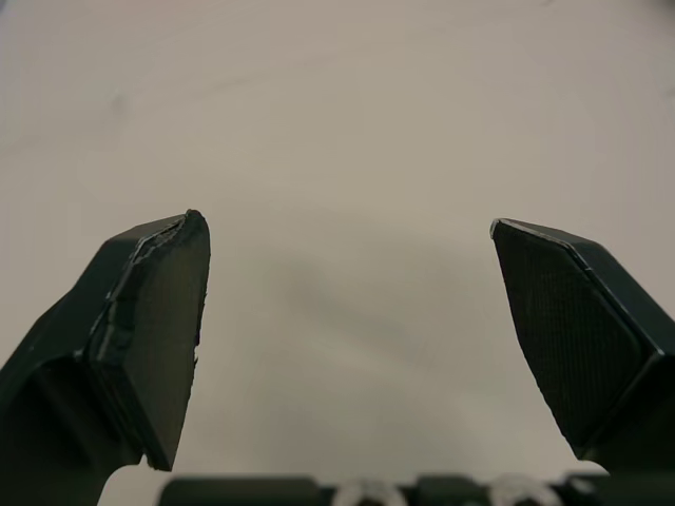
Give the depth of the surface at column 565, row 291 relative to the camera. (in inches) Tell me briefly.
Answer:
From the viewpoint of this photo, the surface at column 565, row 291 is 2.8in away.
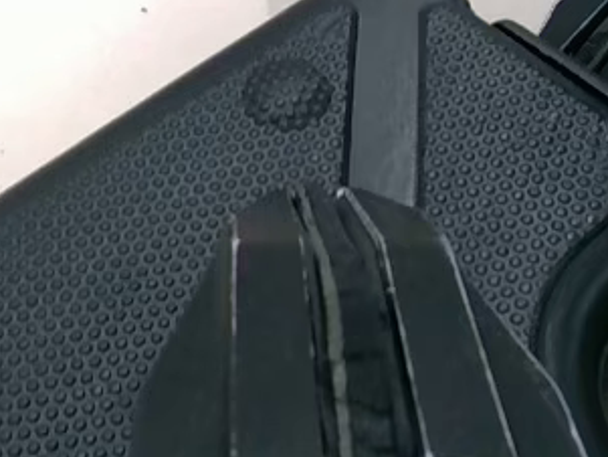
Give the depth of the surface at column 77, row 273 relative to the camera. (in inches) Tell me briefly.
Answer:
From the viewpoint of this photo, the surface at column 77, row 273 is 4.3in away.
